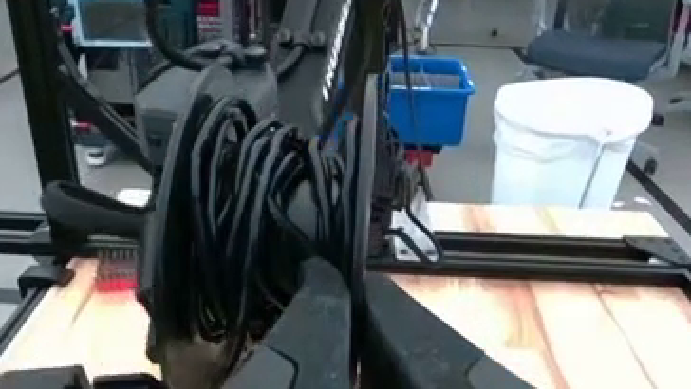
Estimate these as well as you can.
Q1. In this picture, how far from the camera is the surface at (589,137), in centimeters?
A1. 172.5

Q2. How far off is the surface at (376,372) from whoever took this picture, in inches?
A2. 3.3

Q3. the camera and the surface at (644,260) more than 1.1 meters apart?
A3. No.

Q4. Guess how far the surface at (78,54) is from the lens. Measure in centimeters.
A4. 248.7

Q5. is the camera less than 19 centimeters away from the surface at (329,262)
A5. Yes.

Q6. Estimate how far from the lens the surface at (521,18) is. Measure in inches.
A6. 196.0

